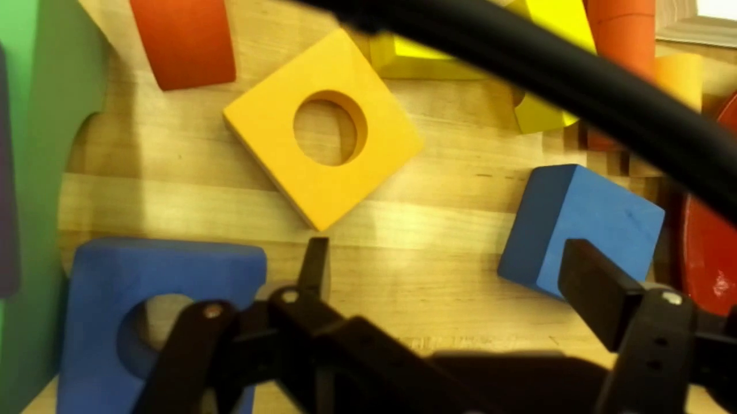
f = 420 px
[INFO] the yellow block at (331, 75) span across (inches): 3.0
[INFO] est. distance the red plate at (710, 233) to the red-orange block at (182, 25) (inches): 15.4
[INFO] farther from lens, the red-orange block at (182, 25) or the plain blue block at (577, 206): plain blue block
